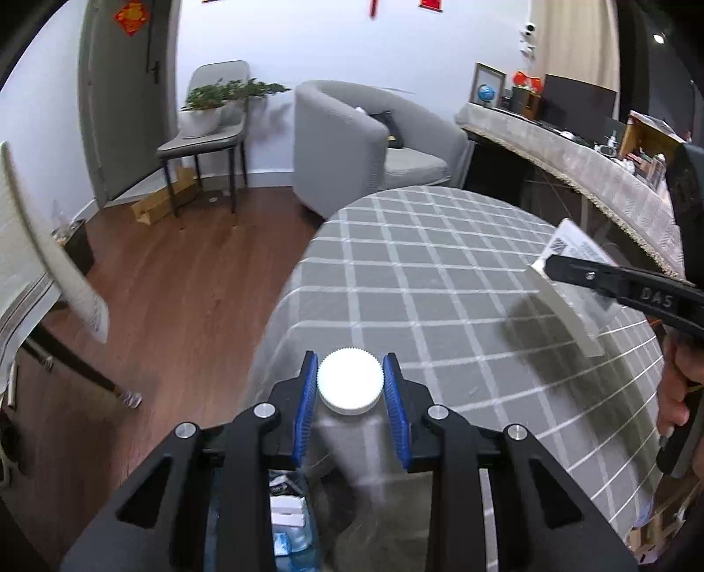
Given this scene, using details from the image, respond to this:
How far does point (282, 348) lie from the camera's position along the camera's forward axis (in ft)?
0.613

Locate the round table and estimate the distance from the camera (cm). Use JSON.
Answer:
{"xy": [440, 264], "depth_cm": 23.5}

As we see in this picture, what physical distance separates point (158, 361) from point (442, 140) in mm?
1471

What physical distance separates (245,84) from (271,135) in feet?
1.279

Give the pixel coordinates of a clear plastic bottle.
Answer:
(352,466)

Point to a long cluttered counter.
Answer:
(594,167)

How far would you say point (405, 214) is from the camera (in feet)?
0.982

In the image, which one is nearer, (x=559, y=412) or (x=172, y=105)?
(x=559, y=412)

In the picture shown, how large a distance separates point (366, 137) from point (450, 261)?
0.671 metres

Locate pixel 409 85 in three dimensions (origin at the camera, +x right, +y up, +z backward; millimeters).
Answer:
(352, 1204, -1214)

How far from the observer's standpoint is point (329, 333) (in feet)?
0.551

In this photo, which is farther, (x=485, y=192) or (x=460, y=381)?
(x=485, y=192)

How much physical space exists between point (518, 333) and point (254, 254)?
104.6 cm

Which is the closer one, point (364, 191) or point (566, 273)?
point (566, 273)

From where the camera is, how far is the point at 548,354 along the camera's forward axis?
168 mm

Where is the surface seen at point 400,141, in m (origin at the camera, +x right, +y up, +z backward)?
(0.256, 0.758, -1.195)

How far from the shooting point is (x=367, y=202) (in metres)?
0.308

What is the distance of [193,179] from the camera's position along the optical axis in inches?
53.29

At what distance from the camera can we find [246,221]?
124.5cm

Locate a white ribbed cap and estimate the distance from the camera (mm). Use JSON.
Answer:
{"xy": [350, 389], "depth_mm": 110}

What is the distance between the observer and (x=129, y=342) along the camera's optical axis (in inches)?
26.55
